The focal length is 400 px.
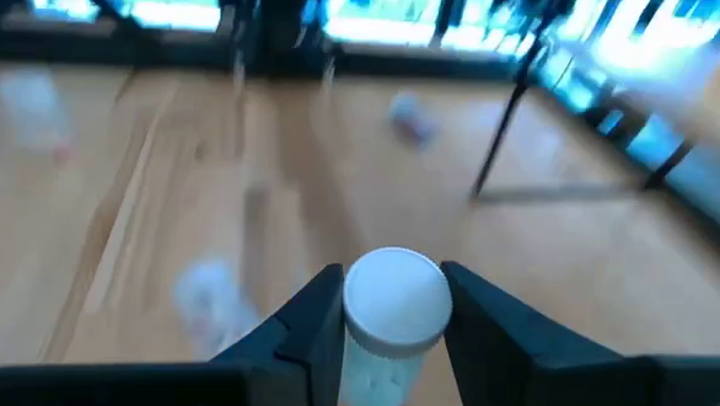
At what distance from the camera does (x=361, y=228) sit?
0.309 meters

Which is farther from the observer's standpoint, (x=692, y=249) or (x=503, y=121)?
(x=692, y=249)

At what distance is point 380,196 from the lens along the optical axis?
1.124ft

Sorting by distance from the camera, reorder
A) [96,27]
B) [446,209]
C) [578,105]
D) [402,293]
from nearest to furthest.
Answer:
1. [402,293]
2. [446,209]
3. [96,27]
4. [578,105]

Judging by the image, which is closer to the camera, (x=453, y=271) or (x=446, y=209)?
(x=453, y=271)

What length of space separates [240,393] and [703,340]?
34.6cm

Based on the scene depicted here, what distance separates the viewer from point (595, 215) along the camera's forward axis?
0.362 meters

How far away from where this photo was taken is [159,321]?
0.739 ft

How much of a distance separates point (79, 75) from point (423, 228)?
0.409m

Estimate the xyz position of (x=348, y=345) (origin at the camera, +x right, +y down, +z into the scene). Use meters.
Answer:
(-0.003, 0.035, 0.096)

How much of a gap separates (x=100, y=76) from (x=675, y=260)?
59.2 centimetres

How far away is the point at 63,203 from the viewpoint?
0.286 m

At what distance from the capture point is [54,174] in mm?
309

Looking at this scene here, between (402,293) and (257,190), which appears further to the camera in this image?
(257,190)

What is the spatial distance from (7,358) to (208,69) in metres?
0.375

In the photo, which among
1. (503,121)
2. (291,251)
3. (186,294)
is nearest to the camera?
(186,294)

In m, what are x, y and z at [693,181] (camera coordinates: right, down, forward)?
(0.340, -0.022, 0.403)

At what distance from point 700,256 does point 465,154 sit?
22.1cm

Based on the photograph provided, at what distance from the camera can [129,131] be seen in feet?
1.202

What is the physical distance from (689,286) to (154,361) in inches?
15.06

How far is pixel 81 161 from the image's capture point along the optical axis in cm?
32.5

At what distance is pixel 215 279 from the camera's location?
221 mm

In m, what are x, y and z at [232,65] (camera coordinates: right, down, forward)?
(-0.153, -0.165, 0.479)
